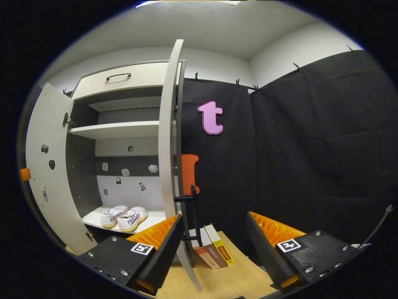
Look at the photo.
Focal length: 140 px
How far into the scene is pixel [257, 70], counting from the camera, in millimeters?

Its depth is about 1409 mm.

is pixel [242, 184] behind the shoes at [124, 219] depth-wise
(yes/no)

Yes.

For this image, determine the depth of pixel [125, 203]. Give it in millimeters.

656 mm or so.

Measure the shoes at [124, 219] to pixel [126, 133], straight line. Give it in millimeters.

Somewhere around 441 mm.

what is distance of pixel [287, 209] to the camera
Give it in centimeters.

It's roughly 65.6 cm from the lens.

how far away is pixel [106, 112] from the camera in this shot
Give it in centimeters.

I'd estimate 65.0 cm.

